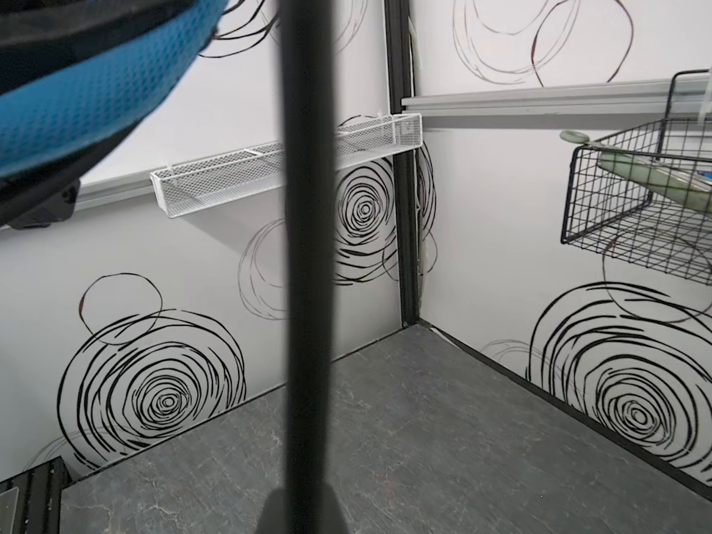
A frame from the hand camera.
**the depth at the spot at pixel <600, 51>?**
21.2 inches

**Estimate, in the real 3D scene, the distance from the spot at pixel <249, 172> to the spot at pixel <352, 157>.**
6.9 inches

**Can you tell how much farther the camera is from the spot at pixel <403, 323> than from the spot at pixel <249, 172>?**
14.0 inches

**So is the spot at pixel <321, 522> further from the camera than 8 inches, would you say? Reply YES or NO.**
NO

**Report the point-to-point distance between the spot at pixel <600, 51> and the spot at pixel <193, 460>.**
29.6 inches

